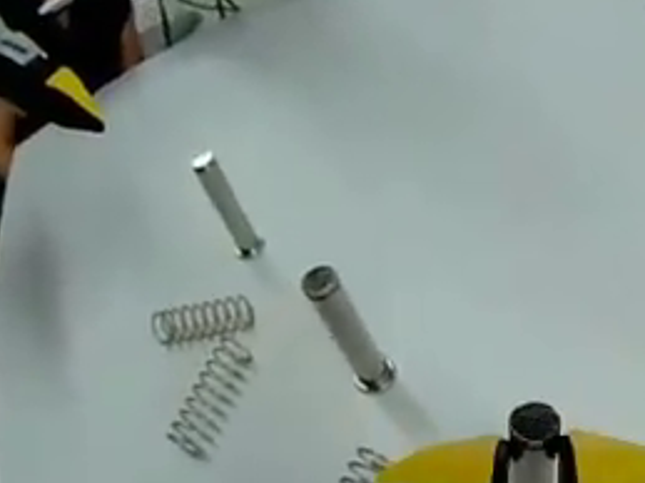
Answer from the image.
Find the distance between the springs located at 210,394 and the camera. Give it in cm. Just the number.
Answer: 21.9
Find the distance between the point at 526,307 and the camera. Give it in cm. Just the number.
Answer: 19.1
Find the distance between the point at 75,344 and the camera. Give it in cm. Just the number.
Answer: 27.6
